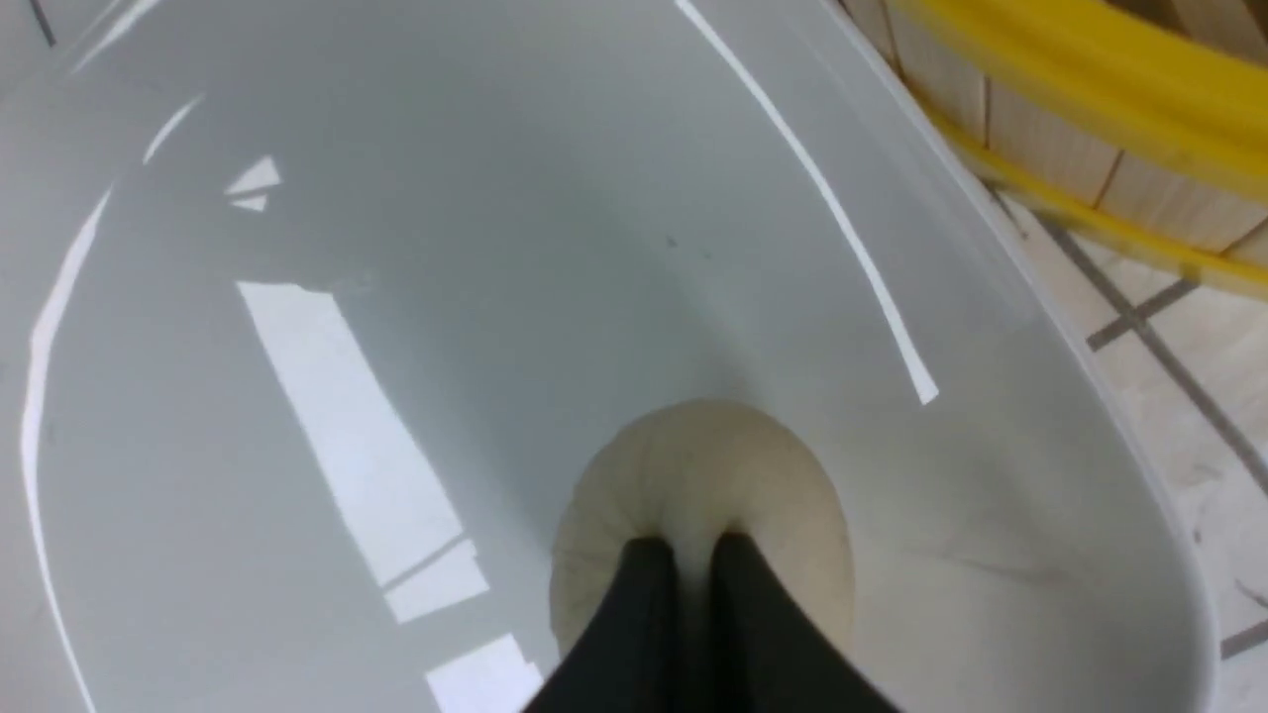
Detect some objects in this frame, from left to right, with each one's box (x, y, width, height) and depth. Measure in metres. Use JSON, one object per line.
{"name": "white plastic tray", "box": [0, 0, 1215, 713], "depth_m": 0.205}
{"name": "yellow wooden basket", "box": [841, 0, 427, 298], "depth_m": 0.100}

